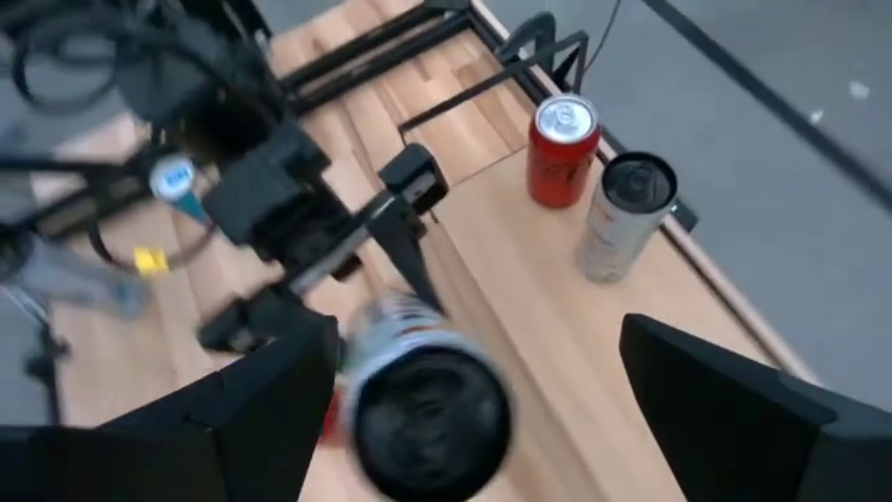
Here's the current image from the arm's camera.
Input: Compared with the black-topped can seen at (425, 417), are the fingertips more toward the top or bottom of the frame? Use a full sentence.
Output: The fingertips are nearer the top of the frame than the black-topped can seen at (425, 417).
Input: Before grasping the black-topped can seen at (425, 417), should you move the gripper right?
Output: Nope
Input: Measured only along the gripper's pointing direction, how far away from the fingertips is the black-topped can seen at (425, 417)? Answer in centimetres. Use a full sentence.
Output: Measured along the approach axis, the fingertips are short of the black-topped can seen at (425, 417) by 1.9 centimetres.
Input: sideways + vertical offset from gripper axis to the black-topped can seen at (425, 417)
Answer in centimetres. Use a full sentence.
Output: It's 1.6 centimetres to the left and 4.2 centimetres down in the gripper's frame.
